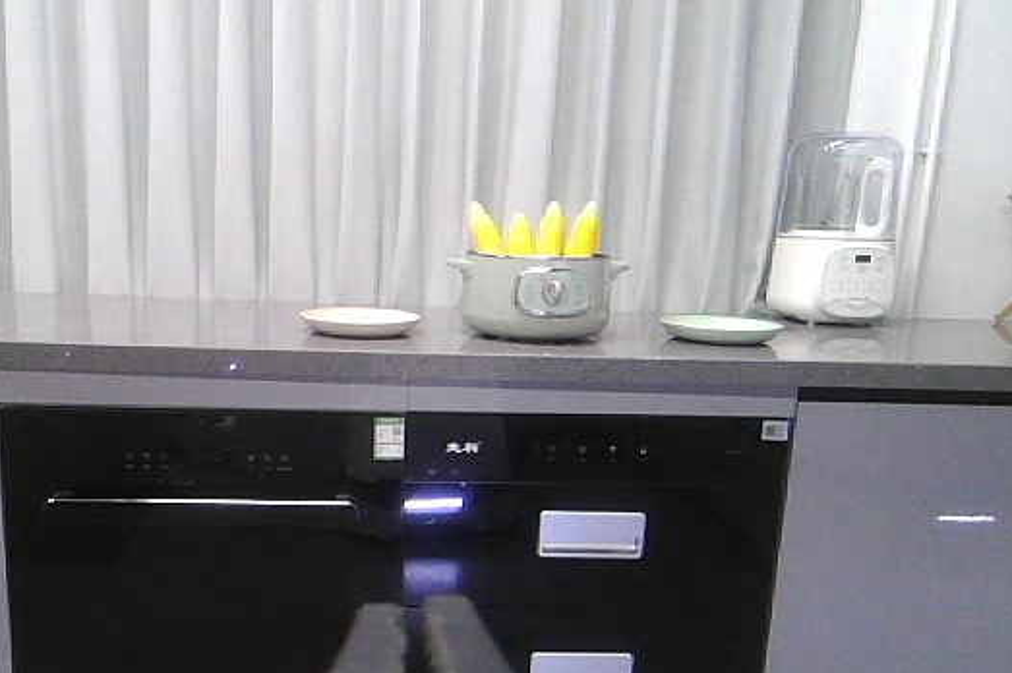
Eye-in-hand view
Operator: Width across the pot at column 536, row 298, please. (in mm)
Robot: ~124 mm.
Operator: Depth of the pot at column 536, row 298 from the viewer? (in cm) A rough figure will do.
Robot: ~146 cm.
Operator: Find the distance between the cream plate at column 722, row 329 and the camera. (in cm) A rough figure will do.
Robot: ~153 cm.
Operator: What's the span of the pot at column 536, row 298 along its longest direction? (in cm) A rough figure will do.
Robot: ~23 cm.
